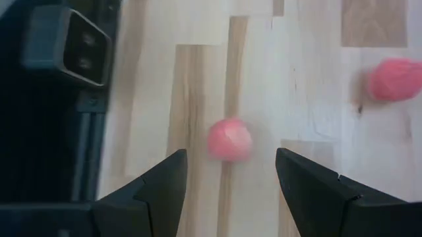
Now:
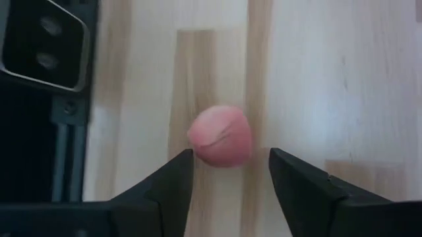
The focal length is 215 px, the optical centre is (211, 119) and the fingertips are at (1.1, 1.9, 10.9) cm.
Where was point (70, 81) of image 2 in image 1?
[98, 79]
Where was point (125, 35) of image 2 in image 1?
[137, 46]
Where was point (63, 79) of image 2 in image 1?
[93, 76]
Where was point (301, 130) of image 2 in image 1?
[264, 119]
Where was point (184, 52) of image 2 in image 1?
[181, 61]
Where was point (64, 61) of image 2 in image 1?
[94, 63]
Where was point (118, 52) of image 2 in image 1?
[131, 58]
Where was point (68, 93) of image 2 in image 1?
[96, 87]
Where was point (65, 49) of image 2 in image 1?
[96, 54]
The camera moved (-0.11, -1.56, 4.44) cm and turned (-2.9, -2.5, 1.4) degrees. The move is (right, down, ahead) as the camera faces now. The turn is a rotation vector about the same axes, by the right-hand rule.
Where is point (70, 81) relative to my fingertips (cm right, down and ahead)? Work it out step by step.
Same point in image 1: (98, 79)
Lens distortion: small
Without the rotation = (98, 79) rotated by (2.9, 2.5, -1.4) degrees = (108, 71)
Parallax in x = 108 − 70 = 38 px
Pixels from centre = 108 − 211 = -103 px
Depth = (focal length × move right − pixels from centre × move ahead) / parallax = (215 × (-0.11) − (-103) × 4.44) / 38 = (-23.65 − (-457.32)) / 38 = 433.67 / 38 = 11.4 cm
Right of the camera = (x − centre x) × depth / focal length = (70 − 211) × 11.4 / 215 = -7.5 cm
Down from the camera = (y − centre y) × depth / focal length = (81 − 119) × 11.4 / 215 = -2.0 cm
Offset = (right, down, depth) − fingertips = (-7.5, -2.0, 11.4) − (1.1, 1.9, 10.9) = (-8.6, -3.9, 0.5) cm
Between the fingers? no
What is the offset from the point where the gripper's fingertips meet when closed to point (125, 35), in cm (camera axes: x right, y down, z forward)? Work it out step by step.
Same point in image 1: (137, 46)
Lens distortion: small
Without the rotation = (137, 46) rotated by (2.9, 2.5, -1.4) degrees = (144, 37)
Parallax in x = 144 − 125 = 19 px
Pixels from centre = 144 − 211 = -67 px
Depth = (focal length × move right − pixels from centre × move ahead) / parallax = (215 × (-0.11) − (-67) × 4.44) / 19 = (-23.65 − (-297.48)) / 19 = 273.83 / 19 = 14.4 cm
Right of the camera = (x − centre x) × depth / focal length = (125 − 211) × 14.4 / 215 = -5.8 cm
Down from the camera = (y − centre y) × depth / focal length = (35 − 119) × 14.4 / 215 = -5.6 cm
Offset = (right, down, depth) − fingertips = (-5.8, -5.6, 14.4) − (1.1, 1.9, 10.9) = (-6.9, -7.5, 3.5) cm
Between the fingers? no
